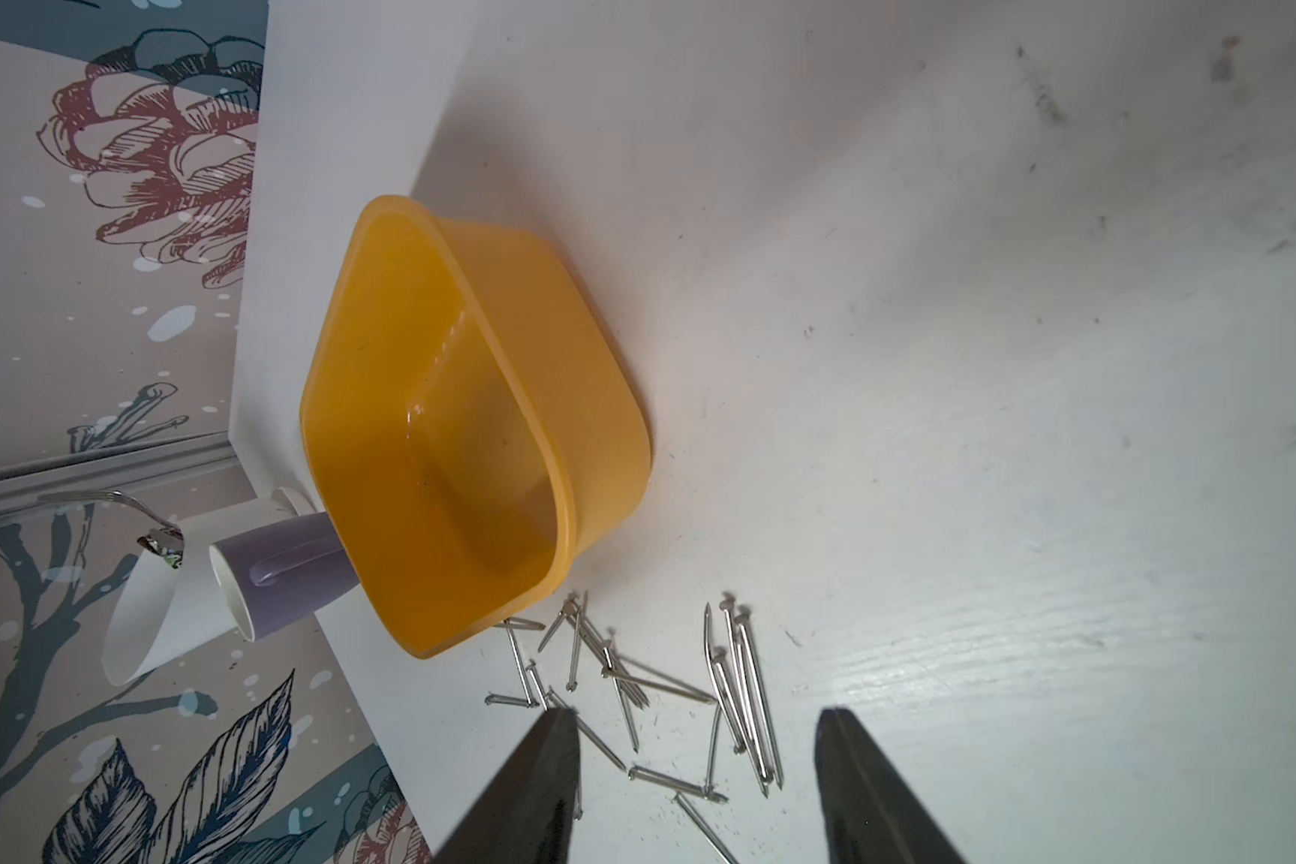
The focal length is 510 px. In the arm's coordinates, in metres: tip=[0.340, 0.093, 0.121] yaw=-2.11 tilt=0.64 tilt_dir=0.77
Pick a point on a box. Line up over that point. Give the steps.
Box: pixel (596, 373)
Spot straight below the gripper: (882, 515)
Error right in the picture: about -0.114 m
Error up in the picture: about 0.039 m
Picture right, in the arm's axes = (cos(yaw), sin(yaw)) = (cos(-2.11), sin(-2.11)) = (-0.513, -0.858)
Picture up, in the arm's axes = (-sin(yaw), cos(yaw)) = (0.858, -0.513)
Move = error right * picture right + error up * picture up = -0.114 * (-0.513, -0.858) + 0.039 * (0.858, -0.513) = (0.092, 0.078) m
Goal = tip + move = (0.340, 0.093) + (0.092, 0.078) = (0.432, 0.171) m
Length of the move = sqrt(0.092^2 + 0.078^2) = 0.121 m
Lined up already (within 0.02 m)? 0.121 >= 0.02, so no
